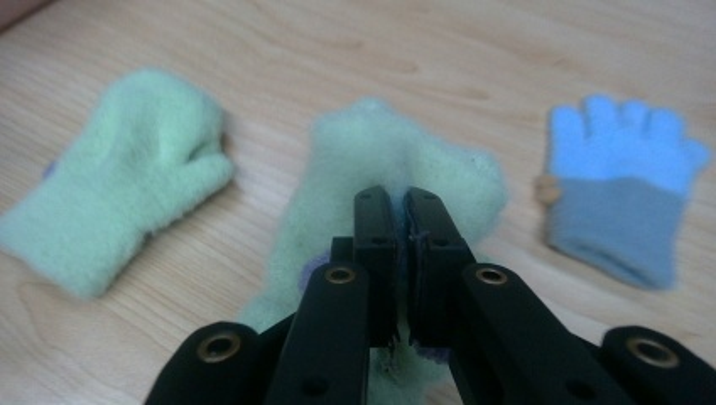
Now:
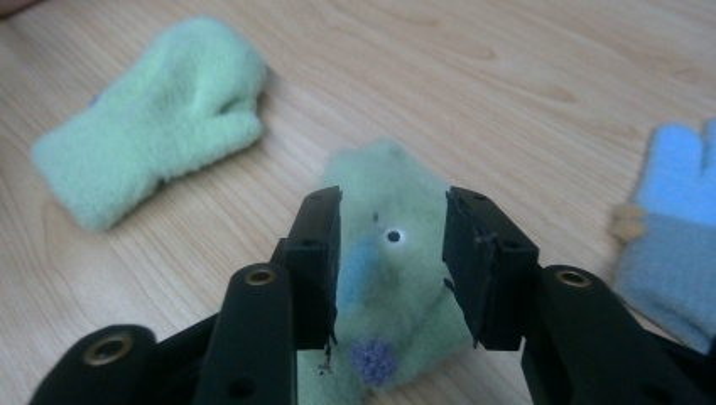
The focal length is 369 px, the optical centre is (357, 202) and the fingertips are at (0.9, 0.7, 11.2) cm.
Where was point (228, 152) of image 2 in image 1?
[207, 195]
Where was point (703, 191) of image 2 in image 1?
[592, 154]
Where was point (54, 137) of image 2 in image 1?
[18, 214]
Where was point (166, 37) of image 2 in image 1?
[113, 95]
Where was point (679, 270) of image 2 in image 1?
[590, 218]
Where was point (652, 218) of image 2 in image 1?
[563, 182]
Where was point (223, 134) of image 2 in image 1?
[199, 179]
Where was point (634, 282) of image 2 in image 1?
[562, 234]
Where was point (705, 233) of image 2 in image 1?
[600, 187]
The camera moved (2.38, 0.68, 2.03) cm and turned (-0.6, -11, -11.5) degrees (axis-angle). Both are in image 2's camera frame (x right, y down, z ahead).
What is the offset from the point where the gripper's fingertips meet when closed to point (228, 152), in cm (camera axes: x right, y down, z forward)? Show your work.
In image 1: (207, 195)
Lens distortion: small
Corrected for the turn = (207, 195) rotated by (0.6, 11, 11.5) degrees = (288, 170)
Parallax in x = 288 - 228 = 60 px
Pixels from centre = 288 - 357 = -69 px
Depth = (focal length · move right - pixels from centre · move ahead) / parallax = (369 · 2.38 - (-69) · 2.03) / 60 = (878.22 - (-140.07)) / 60 = 1018.29 / 60 = 17.0 cm
Right of the camera = (x - centre x) · depth / focal length = (228 - 357) · 17.0 / 369 = -5.9 cm
Down from the camera = (y - centre y) · depth / focal length = (152 - 202) · 17.0 / 369 = -2.3 cm
Offset = (right, down, depth) - fingertips = (-5.9, -2.3, 17.0) - (0.9, 0.7, 11.2) = (-6.8, -3.0, 5.8) cm
Would the fingertips close on that exact spot? no
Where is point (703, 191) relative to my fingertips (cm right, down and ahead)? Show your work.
In image 1: (592, 154)
Lens distortion: small
Corrected for the turn = (592, 154) rotated by (0.6, 11, 11.5) degrees = (713, 206)
Parallax in y = 206 - 191 = 15 px
Pixels from centre = 206 - 202 = 4 px
Depth = (focal length · move down - pixels from centre · move ahead) / parallax = (369 · 0.68 - 4 · 2.03) / 15 = (250.92 - 8.12) / 15 = 242.8 / 15 = 16.2 cm
Right of the camera ≈ 15.4 cm
Down from the camera ≈ -0.5 cm
Offset = (right, down, depth) - fingertips = (15.4, -0.5, 16.2) - (0.9, 0.7, 11.2) = (14.5, -1.2, 5.0) cm
Would the fingertips close on that exact spot? no
